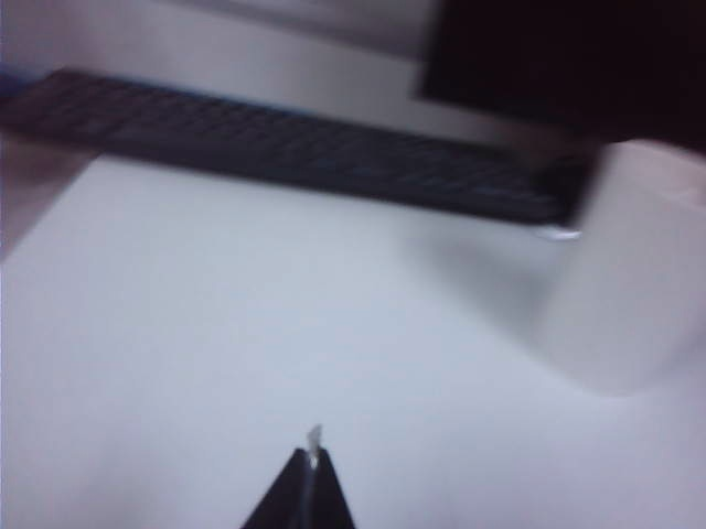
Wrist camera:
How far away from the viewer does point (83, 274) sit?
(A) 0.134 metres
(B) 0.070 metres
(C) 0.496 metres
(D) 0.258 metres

D

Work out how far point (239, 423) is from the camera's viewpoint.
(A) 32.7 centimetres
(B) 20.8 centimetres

B

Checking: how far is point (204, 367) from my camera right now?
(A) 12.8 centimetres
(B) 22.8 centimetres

B

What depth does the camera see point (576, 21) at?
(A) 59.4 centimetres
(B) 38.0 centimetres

B

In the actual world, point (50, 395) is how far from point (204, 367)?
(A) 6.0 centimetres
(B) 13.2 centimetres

A

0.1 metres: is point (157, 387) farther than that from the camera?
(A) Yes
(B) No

A

